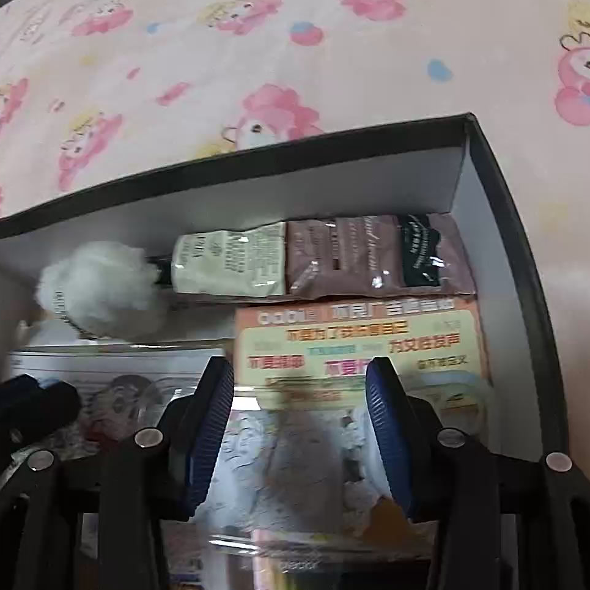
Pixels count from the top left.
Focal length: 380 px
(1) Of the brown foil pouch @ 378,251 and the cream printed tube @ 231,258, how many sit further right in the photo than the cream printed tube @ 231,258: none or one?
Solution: One.
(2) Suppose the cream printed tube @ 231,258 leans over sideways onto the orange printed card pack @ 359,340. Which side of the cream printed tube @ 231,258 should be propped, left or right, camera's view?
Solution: Right.
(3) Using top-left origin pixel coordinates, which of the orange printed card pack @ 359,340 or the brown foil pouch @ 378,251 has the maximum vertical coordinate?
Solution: The orange printed card pack.
